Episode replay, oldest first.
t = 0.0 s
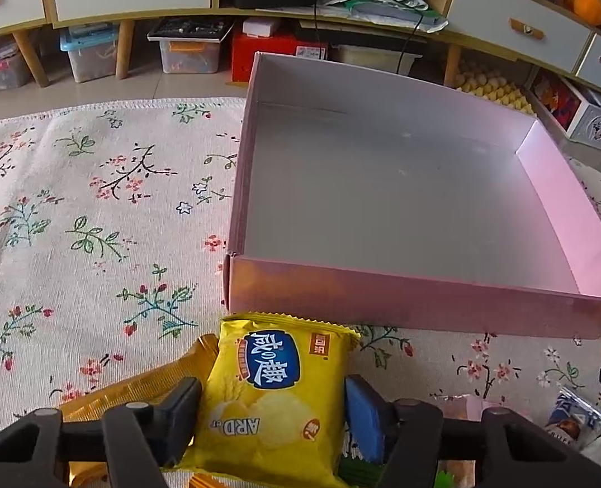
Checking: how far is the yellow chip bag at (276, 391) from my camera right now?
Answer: 129 millimeters
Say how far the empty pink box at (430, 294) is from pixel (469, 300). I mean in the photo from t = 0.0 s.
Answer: 23 millimeters
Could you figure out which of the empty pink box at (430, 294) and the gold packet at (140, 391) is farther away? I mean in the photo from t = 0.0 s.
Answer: The empty pink box
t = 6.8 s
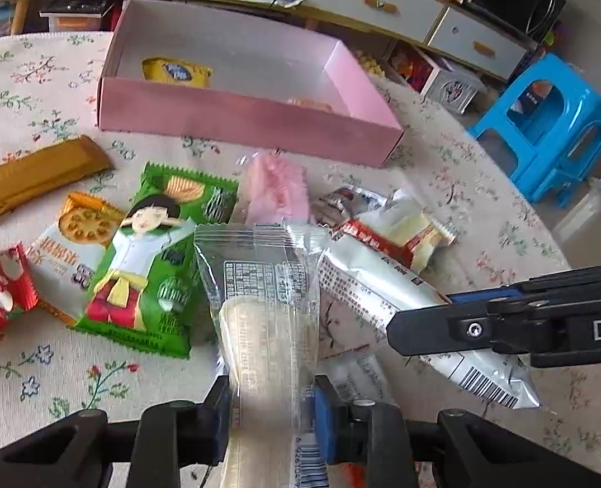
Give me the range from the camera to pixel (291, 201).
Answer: 238 millimeters
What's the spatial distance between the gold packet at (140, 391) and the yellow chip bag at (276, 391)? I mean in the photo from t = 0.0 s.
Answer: 64 millimeters
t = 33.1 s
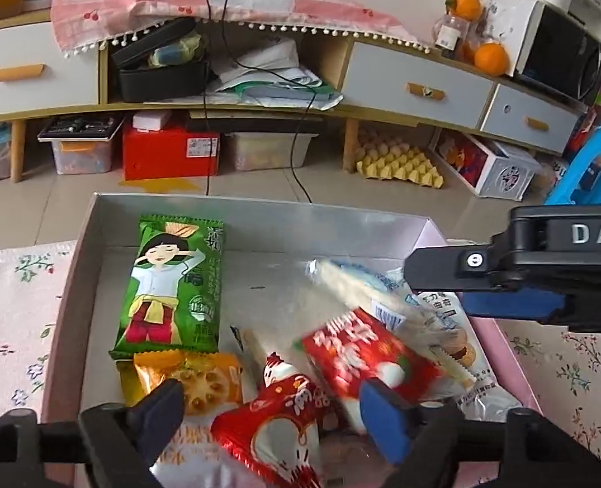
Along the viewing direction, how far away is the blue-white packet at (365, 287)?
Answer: 251 millimeters
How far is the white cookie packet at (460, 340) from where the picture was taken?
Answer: 237 millimeters
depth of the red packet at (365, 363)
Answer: 178 millimeters
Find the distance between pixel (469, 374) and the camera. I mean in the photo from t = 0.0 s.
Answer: 199 millimeters
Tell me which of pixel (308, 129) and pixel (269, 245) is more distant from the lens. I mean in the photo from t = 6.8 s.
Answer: Pixel (308, 129)
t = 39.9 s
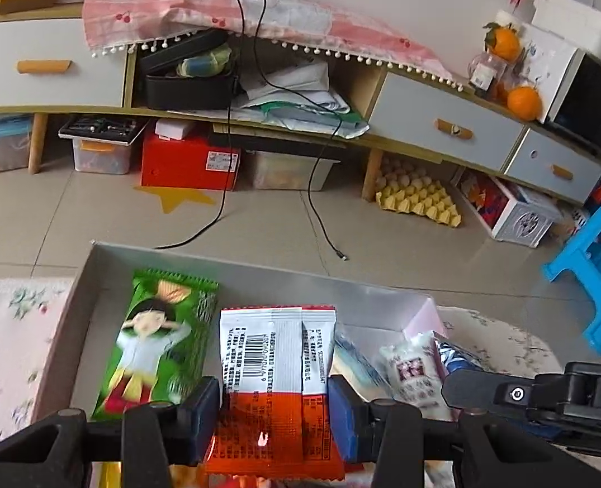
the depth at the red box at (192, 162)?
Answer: 915 millimeters
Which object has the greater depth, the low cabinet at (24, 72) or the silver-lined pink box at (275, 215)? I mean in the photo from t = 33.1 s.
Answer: The low cabinet
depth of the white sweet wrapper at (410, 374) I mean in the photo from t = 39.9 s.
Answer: 260 millimeters
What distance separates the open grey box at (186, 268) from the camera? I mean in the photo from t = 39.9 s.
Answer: 264 millimeters
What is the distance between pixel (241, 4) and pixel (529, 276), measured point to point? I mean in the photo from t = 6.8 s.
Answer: 1016 millimeters
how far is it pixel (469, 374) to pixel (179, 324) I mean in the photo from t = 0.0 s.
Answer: 151 millimeters
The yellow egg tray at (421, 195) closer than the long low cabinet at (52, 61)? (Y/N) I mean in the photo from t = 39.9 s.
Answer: N
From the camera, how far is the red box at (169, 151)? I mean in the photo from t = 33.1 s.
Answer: 908 millimeters
